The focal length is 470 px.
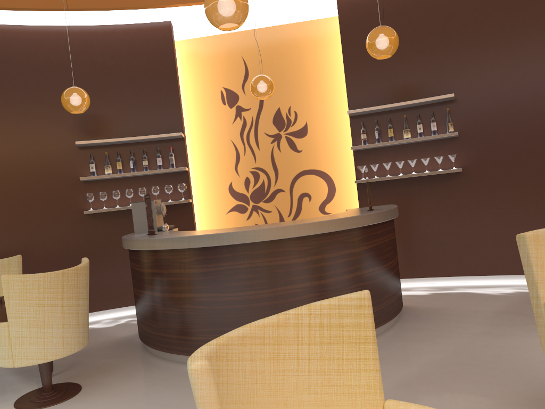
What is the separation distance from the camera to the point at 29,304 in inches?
129

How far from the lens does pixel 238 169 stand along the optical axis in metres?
7.04

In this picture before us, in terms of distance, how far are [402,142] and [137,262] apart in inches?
132

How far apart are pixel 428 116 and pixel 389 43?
1827 mm

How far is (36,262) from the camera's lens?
5879 mm

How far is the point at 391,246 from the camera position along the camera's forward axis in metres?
4.50

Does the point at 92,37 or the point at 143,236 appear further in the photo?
the point at 92,37

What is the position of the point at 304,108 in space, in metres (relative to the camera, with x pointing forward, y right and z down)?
(6.90, 0.46, -1.40)

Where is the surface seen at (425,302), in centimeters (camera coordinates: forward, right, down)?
(513, 166, 107)

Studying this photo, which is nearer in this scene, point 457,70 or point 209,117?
point 457,70

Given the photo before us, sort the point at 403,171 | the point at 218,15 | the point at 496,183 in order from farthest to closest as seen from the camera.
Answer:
the point at 403,171 > the point at 496,183 > the point at 218,15

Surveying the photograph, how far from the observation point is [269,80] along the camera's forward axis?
18.1ft

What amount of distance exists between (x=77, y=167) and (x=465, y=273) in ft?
16.6

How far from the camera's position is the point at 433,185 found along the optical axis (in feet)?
19.1

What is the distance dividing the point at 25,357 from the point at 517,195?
5.17 meters

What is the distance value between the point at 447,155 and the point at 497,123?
65cm

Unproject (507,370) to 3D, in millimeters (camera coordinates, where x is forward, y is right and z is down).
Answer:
(3178, 1582, 1120)

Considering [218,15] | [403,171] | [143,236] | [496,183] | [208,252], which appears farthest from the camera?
[403,171]

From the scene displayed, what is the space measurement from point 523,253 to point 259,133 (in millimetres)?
4949

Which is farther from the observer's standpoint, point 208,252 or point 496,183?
point 496,183

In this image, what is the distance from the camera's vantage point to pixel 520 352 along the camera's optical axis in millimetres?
3463

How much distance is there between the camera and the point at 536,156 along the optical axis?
17.4 ft

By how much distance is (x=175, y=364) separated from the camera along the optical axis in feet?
13.3
